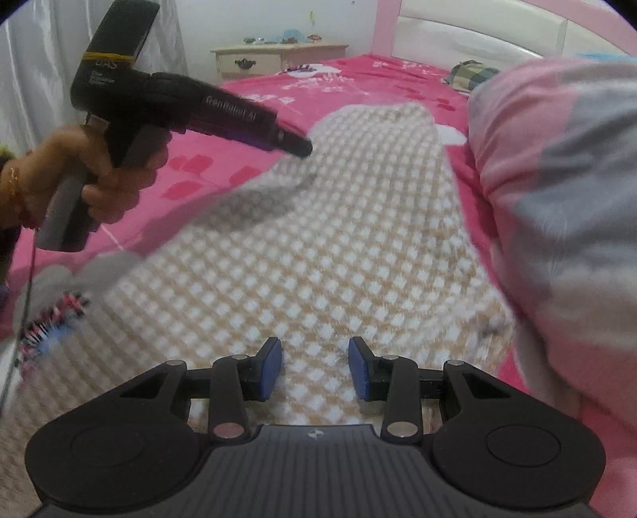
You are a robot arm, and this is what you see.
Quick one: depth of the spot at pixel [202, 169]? Around 35.8 centimetres.
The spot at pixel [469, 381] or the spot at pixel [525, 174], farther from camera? The spot at pixel [525, 174].
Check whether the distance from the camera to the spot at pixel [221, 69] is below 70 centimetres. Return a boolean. False
